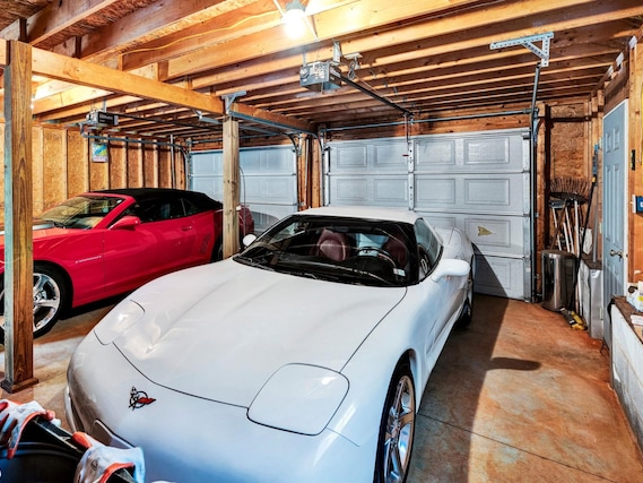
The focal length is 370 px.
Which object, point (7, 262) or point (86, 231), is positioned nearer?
point (7, 262)

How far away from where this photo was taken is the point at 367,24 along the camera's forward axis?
9.13 ft

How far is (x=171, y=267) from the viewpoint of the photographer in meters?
4.94

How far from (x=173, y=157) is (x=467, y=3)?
7774 millimetres

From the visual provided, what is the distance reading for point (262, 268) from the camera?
8.54 feet

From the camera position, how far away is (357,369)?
57.7 inches

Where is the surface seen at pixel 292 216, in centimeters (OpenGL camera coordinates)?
(-25, 21, -317)

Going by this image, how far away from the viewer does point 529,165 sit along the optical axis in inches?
200

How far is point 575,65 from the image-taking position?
3.68 m

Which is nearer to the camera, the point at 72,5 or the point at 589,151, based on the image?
the point at 72,5

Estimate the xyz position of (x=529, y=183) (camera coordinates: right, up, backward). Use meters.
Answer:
(2.90, 0.80, -5.10)

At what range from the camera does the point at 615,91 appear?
3714mm

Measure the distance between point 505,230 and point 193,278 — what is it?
182 inches

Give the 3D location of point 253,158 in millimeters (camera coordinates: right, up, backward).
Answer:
(-1450, 1765, -7883)

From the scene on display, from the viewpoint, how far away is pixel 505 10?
8.75 ft

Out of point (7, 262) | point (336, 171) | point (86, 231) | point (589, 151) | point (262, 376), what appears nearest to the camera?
point (262, 376)

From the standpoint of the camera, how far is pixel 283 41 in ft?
10.6

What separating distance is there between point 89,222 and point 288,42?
9.88 ft

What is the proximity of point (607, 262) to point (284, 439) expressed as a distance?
4.00 metres

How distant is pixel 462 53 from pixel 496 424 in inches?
126

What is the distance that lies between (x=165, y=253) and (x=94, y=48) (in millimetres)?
2418

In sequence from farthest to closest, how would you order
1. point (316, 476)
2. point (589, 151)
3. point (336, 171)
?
point (336, 171) → point (589, 151) → point (316, 476)

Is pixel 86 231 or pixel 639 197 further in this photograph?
pixel 86 231
